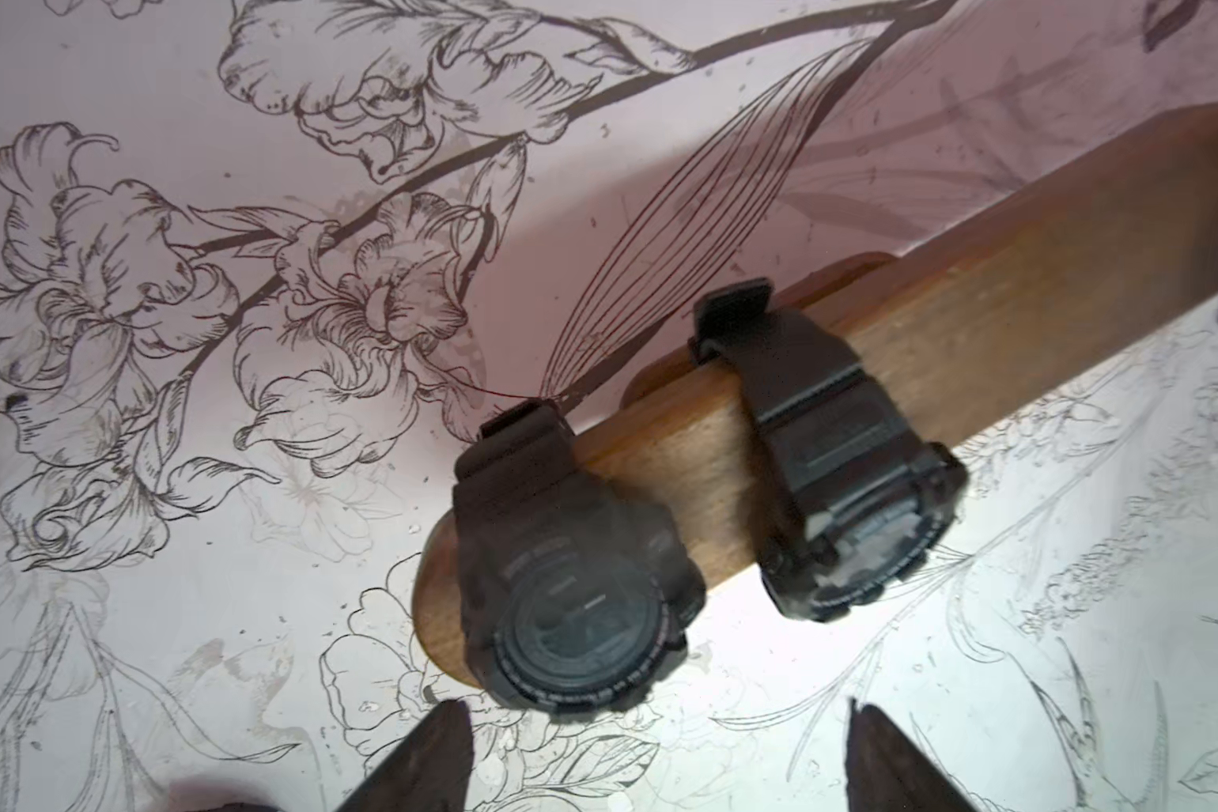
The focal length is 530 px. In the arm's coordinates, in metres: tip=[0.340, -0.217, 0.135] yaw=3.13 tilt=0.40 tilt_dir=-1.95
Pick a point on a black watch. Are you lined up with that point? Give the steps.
Black watch: pixel (576, 591)
Where the gripper would land: (650, 677)
Error right in the image ≈ -0.015 m
Error up in the image ≈ 0.020 m
Image right, in the arm's axes = (cos(yaw), sin(yaw)) = (cos(3.13), sin(3.13)) = (-1.000, 0.012)
Image up, in the arm's axes = (-sin(yaw), cos(yaw)) = (-0.012, -1.000)
Move = error right · image right + error up · image up = -0.015 · (-1.000, 0.012) + 0.020 · (-0.012, -1.000) = (0.015, -0.020) m
Target = tip + move = (0.340, -0.217) + (0.015, -0.020) = (0.355, -0.237) m
Length of the move = √(0.015² + (-0.020)²) = 0.025 m
Lined up (within 0.02 m)? 0.025 ≥ 0.02, so no
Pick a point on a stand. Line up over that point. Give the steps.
Stand: pixel (997, 321)
Where the gripper would land: (650, 677)
Error right in the image ≈ 0.090 m
Error up in the image ≈ 0.073 m
Image right, in the arm's axes = (cos(yaw), sin(yaw)) = (cos(3.13), sin(3.13)) = (-1.000, 0.012)
Image up, in the arm's axes = (-sin(yaw), cos(yaw)) = (-0.012, -1.000)
Move = error right · image right + error up · image up = 0.090 · (-1.000, 0.012) + 0.073 · (-0.012, -1.000) = (-0.091, -0.072) m
Target = tip + move = (0.340, -0.217) + (-0.091, -0.072) = (0.249, -0.289) m
Length of the move = √((-0.091)² + (-0.072)²) = 0.116 m
Already lined up (within 0.02 m)? 0.116 ≥ 0.02, so no
